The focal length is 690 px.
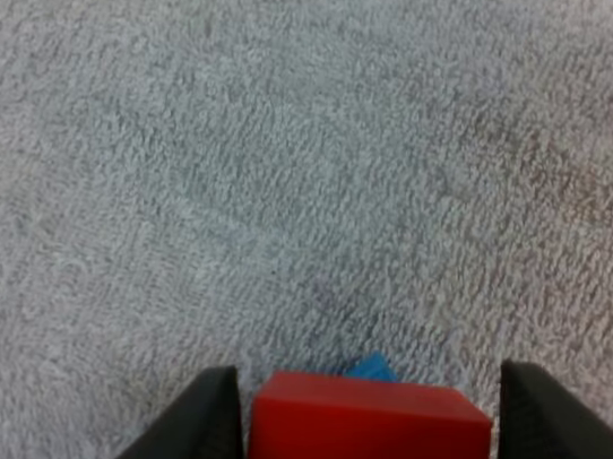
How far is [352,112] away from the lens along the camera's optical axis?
0.179 meters

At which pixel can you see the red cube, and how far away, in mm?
(370,434), 106 mm

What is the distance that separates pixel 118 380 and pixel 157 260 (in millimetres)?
31

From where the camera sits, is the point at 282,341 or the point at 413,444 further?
the point at 282,341

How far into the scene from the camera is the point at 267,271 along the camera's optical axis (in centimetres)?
17.6

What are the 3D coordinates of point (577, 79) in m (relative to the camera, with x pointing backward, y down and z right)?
(-0.178, -0.039, 0.071)

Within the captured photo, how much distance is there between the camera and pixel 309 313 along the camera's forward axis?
175 mm

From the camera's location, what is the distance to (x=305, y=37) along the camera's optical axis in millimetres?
181

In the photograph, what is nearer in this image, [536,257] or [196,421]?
[196,421]

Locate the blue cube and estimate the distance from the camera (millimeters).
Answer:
[370, 369], 171 millimeters

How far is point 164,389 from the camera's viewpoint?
0.571 feet

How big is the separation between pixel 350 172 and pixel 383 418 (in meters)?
0.084

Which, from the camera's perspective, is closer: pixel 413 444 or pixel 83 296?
pixel 413 444

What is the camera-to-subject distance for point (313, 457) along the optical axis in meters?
0.106

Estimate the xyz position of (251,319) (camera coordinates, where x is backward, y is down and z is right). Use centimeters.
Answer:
(-17.5, 2.3, -1.4)

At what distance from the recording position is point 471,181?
177 mm

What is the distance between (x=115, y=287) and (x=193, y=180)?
0.033 meters

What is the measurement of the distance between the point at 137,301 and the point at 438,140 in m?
0.087

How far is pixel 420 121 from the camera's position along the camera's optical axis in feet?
0.586
